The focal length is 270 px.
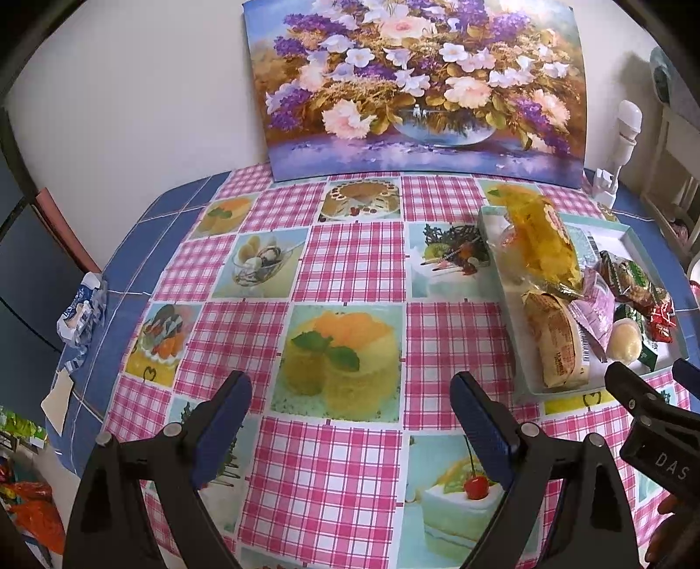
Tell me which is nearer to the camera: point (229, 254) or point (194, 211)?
point (229, 254)

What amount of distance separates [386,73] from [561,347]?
434 mm

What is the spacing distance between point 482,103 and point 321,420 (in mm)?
489

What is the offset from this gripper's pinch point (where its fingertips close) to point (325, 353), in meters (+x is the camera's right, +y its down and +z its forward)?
(-0.021, 0.015, 0.119)

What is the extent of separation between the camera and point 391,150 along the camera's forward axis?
393 mm

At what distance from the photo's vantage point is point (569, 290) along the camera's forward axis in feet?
0.589

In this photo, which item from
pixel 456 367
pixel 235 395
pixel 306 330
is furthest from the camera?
pixel 306 330

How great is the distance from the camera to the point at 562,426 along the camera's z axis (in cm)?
16.1

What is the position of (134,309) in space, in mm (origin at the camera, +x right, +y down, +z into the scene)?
(-354, 15, 339)

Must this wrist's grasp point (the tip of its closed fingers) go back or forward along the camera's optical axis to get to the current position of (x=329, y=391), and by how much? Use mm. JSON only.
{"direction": "forward", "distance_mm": 96}

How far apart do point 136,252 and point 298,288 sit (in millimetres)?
443

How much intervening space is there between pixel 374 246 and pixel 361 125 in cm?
22.9

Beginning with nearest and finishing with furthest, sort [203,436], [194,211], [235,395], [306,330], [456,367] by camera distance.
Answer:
1. [203,436]
2. [235,395]
3. [456,367]
4. [306,330]
5. [194,211]

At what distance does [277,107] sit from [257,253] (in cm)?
27.2

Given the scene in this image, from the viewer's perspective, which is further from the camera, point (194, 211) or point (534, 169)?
point (194, 211)

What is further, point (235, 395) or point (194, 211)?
point (194, 211)

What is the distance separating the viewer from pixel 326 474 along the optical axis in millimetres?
184

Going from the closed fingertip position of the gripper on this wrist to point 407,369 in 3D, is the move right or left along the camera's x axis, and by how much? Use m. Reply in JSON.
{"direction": "right", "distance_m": 0.051}

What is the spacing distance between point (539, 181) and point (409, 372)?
0.423 m

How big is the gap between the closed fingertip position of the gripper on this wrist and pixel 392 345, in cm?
11.9

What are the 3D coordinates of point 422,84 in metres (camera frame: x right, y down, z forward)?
(0.116, -0.339, 0.308)

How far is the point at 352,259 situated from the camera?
313 mm

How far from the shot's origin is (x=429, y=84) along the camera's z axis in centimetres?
30.5

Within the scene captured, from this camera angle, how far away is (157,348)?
11.25 inches

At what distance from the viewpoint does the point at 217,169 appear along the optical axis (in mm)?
565

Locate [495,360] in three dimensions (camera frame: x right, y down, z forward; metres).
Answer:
(0.133, 0.055, 0.214)

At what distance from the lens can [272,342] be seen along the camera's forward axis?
265mm
